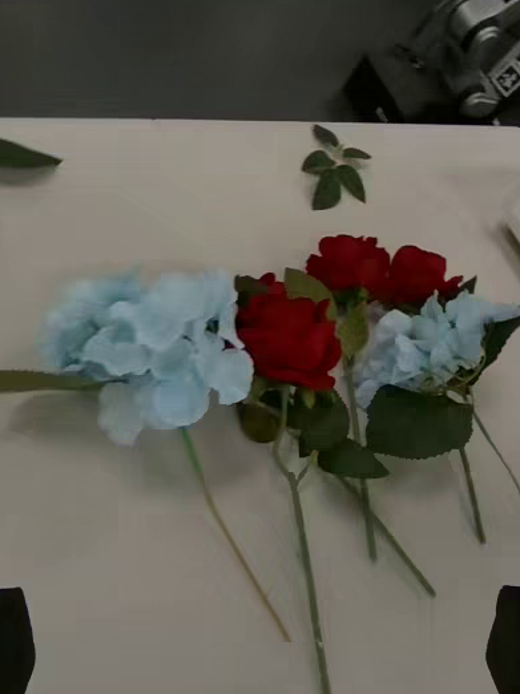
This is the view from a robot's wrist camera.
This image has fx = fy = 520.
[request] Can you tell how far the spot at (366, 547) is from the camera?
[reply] ~17.2 in
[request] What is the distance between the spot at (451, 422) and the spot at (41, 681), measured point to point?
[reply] ~13.5 in
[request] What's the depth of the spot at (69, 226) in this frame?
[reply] ~17.7 in
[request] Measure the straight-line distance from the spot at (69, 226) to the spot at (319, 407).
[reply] ~10.3 in
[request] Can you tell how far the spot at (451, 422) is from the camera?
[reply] ~17.2 in
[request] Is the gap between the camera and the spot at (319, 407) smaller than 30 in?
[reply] yes
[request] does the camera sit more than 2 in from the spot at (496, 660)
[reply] yes
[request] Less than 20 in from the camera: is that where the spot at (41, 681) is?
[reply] yes
